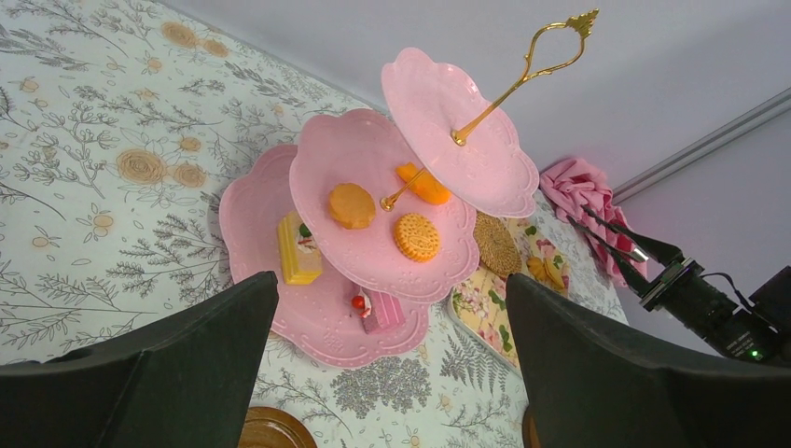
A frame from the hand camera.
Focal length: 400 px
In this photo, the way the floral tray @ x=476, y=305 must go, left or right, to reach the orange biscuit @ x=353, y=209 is left.
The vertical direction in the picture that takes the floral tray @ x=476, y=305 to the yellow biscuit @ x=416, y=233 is up.
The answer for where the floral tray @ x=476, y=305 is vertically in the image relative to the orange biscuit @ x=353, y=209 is down.
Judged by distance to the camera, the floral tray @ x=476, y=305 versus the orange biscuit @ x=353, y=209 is farther.
